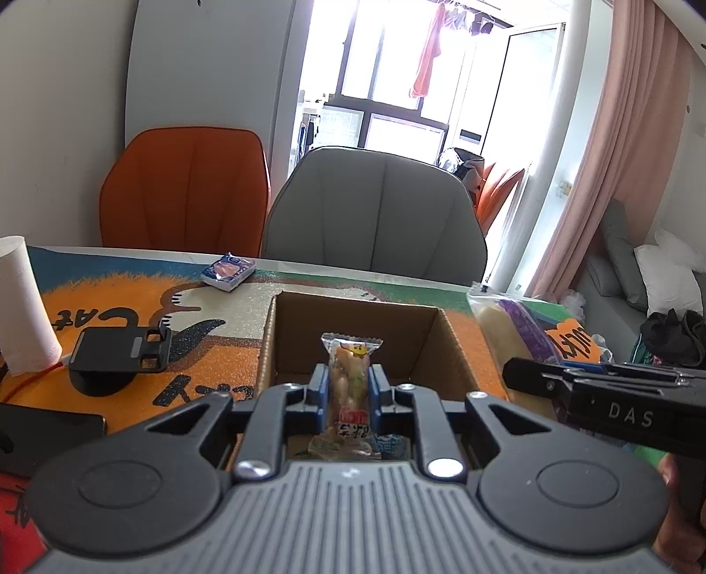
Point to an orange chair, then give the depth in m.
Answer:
(185, 186), 0.741 m

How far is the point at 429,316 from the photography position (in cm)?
30.7

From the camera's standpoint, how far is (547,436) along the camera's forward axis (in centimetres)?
6.5

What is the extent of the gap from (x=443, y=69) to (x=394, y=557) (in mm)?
3391

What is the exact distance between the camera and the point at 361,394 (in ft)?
0.442

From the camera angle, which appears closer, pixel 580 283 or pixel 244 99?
pixel 244 99

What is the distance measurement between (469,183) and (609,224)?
98.4 centimetres

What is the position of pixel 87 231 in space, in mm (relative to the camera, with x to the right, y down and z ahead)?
(-743, -182, 699)

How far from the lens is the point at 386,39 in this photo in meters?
2.355

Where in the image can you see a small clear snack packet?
(351,380)

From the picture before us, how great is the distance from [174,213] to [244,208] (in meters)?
0.202

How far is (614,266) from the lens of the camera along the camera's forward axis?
1582 millimetres

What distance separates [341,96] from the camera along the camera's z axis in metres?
2.641

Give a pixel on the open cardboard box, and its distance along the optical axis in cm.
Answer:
(428, 345), 31.8 cm

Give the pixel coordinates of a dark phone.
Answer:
(49, 437)

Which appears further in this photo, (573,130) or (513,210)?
(513,210)

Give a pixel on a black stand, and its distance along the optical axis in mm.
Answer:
[119,358], 269 mm

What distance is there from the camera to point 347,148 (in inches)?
26.17

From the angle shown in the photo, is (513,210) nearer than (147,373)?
No

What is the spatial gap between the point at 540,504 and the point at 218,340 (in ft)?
1.195

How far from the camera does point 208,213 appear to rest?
0.766 m

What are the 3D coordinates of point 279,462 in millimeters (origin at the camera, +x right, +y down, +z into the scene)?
(-15, 36, 63)

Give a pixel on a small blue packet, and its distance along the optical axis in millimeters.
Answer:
(228, 270), 448 millimeters
